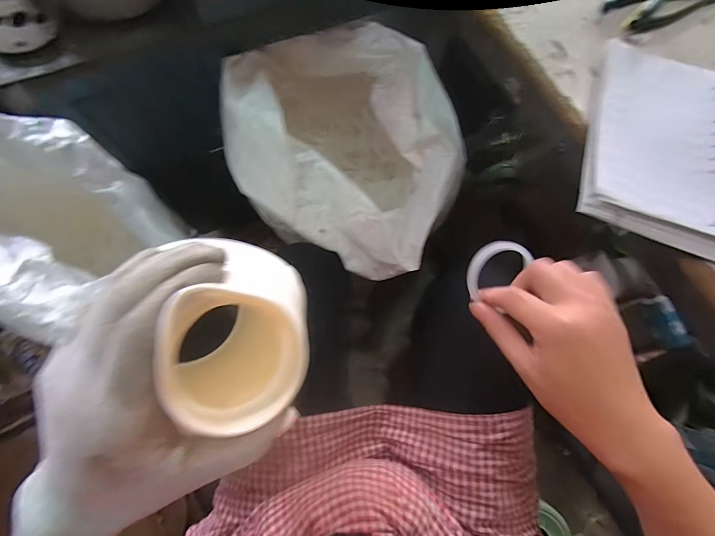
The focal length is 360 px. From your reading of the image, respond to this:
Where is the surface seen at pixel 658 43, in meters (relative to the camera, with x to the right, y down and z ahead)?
(0.353, -0.264, 0.422)

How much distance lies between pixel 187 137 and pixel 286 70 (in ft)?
0.654

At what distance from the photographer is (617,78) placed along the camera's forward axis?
38.1 cm

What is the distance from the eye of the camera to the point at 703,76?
397 mm

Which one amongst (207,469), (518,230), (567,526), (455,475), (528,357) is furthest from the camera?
(518,230)

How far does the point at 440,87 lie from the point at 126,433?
54.7cm

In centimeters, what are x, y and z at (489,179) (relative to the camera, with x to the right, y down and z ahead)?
(39.0, -26.3, 106.3)

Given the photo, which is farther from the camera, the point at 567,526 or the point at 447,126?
the point at 567,526

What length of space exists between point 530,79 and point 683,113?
0.159 metres

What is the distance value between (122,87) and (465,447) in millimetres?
643

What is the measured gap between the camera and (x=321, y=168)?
497 millimetres

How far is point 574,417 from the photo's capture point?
24.6 centimetres

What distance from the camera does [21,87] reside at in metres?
0.431

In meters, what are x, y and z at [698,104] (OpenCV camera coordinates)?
(0.369, -0.177, 0.388)

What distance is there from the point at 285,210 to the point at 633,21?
0.461m

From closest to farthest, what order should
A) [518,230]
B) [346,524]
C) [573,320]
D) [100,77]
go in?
[573,320], [346,524], [100,77], [518,230]

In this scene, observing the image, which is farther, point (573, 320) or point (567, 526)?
point (567, 526)

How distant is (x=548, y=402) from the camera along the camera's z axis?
25.9 cm

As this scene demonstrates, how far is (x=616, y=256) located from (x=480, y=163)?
1.472ft

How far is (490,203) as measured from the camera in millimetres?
1066

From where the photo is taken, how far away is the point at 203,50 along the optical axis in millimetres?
492

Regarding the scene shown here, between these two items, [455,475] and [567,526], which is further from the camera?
[567,526]

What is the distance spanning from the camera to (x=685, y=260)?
355 mm
